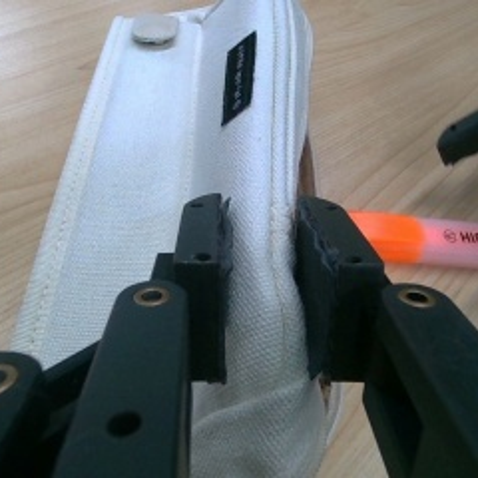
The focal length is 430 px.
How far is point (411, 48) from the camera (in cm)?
32.9
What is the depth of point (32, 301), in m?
0.168
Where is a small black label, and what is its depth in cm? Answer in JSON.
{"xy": [243, 54], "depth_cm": 17.0}
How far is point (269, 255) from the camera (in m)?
0.103
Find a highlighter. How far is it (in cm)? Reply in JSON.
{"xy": [411, 239], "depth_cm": 21.0}
